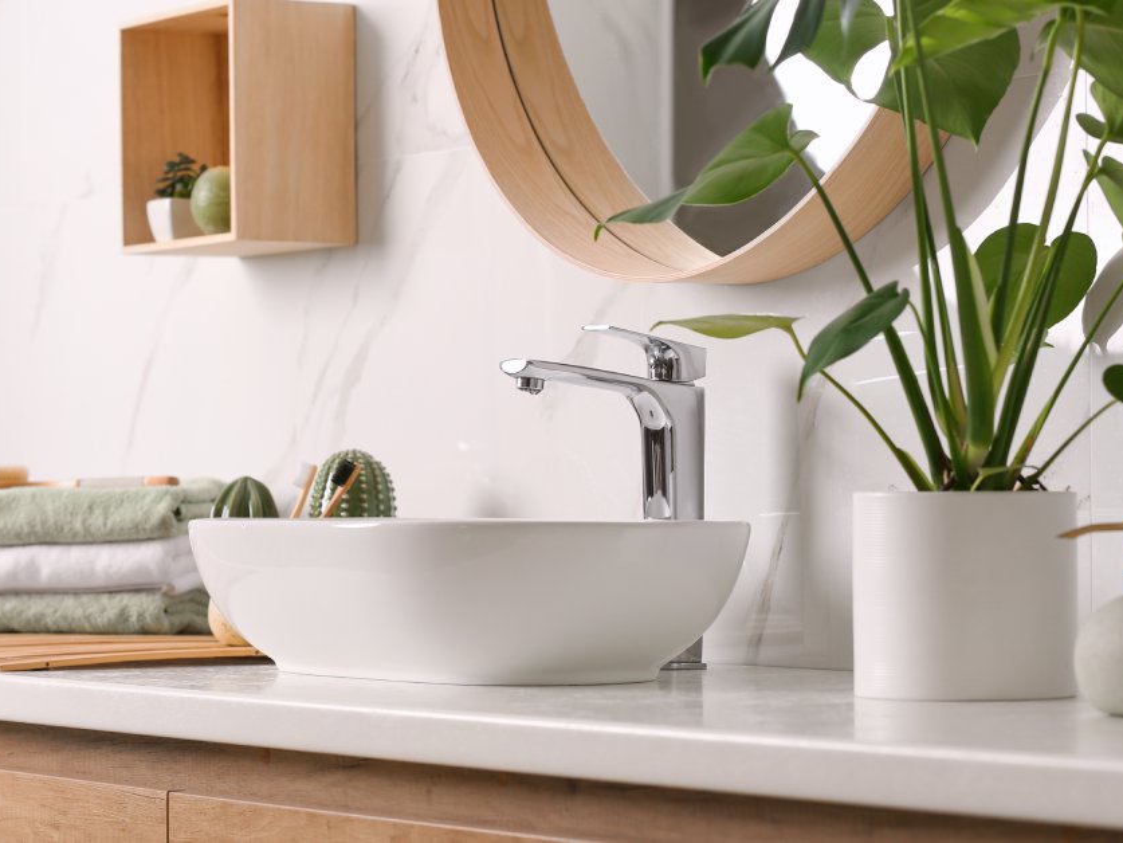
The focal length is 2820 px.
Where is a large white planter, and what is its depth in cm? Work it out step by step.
Position in the image: (965, 595)
Endpoints: (853, 592), (1076, 599)
Apparent size = sqrt((1076 - 853)^2 + (599 - 592)^2) = 223 px
True size ≈ 15.2 cm
Depth = focal length * true size / apparent size = 2820 * 15.2 / 223 = 192.2 cm
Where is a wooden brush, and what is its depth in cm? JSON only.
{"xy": [23, 481], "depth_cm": 261.8}
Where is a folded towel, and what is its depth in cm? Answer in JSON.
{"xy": [24, 516], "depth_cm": 251.8}
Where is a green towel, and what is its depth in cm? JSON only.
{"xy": [32, 615], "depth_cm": 250.2}
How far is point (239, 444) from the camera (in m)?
2.697
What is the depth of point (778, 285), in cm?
227.8
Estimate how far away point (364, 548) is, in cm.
204.4
